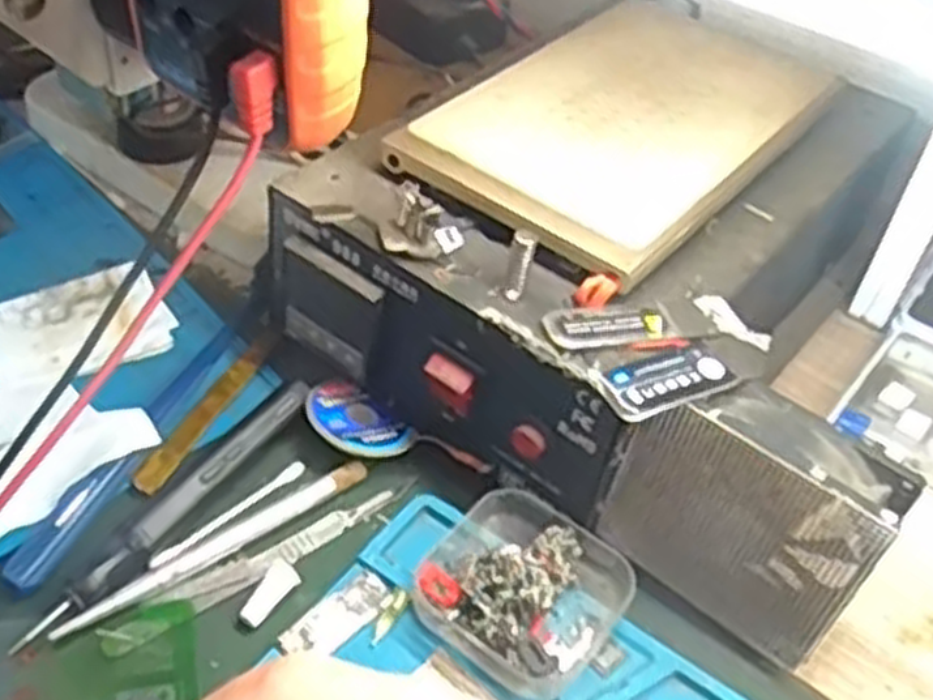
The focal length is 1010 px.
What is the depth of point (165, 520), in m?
0.366
